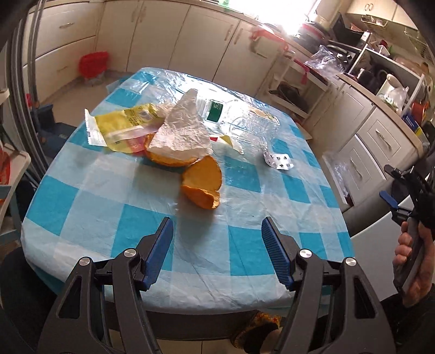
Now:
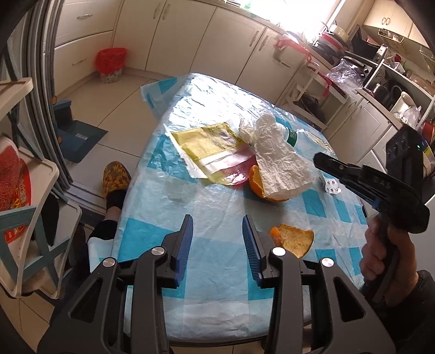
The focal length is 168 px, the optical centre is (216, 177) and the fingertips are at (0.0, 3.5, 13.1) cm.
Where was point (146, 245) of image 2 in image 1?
[49, 192]
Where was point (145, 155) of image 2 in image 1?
[72, 134]
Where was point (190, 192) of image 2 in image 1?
[91, 158]
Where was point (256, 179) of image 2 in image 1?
[148, 142]
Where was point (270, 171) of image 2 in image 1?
[167, 135]
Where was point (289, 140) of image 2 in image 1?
[211, 111]
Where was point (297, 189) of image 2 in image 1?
[190, 152]
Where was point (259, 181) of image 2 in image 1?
[149, 142]
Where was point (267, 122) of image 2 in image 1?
[188, 96]
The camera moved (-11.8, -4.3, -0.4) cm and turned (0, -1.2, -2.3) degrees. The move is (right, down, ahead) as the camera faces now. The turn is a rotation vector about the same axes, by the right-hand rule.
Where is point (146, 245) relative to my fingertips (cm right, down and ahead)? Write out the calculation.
Match in image 1: (49, 192)
Lens distortion: too large to triangulate
Depth ≈ 11.6 cm
Right of the camera ≈ -5.5 cm
Down from the camera ≈ 5.4 cm
From the fingertips = (right, down, depth) − fingertips = (-5.5, 5.4, 11.6) − (0.0, 3.5, 13.1) = (-5.5, 1.9, -1.5) cm
If I closed now, would that point be between the fingertips? no
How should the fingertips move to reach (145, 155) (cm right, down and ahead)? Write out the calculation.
Match in image 1: (72, 134)
Lens distortion: too large to triangulate
Depth ≈ 17.1 cm
Right of the camera ≈ -7.8 cm
Down from the camera ≈ -2.4 cm
From the fingertips = (right, down, depth) − fingertips = (-7.8, -2.4, 17.1) − (0.0, 3.5, 13.1) = (-7.8, -5.9, 4.0) cm
If I closed now, would that point be between the fingertips? no
